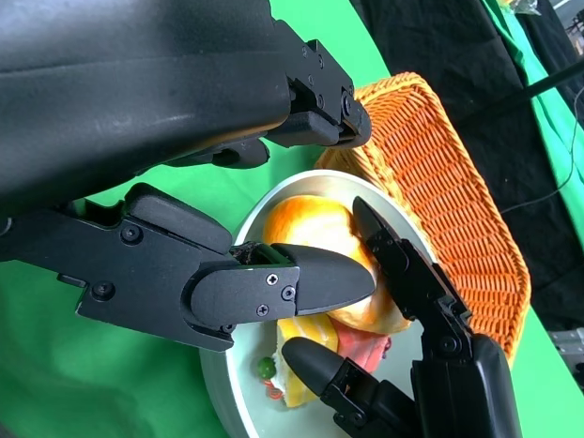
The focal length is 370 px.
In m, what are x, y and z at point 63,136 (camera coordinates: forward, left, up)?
(0.062, 0.038, 0.014)

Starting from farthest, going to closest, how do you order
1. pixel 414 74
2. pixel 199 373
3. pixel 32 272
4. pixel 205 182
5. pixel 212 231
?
pixel 414 74 → pixel 205 182 → pixel 199 373 → pixel 32 272 → pixel 212 231

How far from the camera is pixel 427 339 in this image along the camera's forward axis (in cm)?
17.5

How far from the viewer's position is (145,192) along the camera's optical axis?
0.095 meters

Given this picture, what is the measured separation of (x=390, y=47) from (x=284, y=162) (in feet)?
2.071

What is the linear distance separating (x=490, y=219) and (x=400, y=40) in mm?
565

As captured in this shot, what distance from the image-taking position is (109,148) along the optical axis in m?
0.068

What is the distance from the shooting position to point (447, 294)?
18.2cm

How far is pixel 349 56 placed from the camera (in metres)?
0.498

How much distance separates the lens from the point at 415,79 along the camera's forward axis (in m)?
0.393

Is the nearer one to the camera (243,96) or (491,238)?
(243,96)

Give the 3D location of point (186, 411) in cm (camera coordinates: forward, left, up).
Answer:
(23.1, 6.7, -12.1)

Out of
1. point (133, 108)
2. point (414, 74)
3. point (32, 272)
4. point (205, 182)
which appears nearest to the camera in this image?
point (133, 108)

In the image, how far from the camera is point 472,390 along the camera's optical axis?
15.3 centimetres

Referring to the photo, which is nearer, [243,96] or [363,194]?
[243,96]

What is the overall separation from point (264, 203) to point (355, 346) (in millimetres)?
100

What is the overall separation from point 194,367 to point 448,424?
159 mm

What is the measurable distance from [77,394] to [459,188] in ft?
1.329

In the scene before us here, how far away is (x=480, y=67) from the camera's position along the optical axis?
0.750 m

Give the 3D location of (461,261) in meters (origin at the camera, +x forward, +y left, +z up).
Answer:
(0.443, -0.207, -0.052)

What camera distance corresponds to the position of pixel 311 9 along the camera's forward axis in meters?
0.473

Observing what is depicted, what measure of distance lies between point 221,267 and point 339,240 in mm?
108

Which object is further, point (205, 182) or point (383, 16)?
point (383, 16)
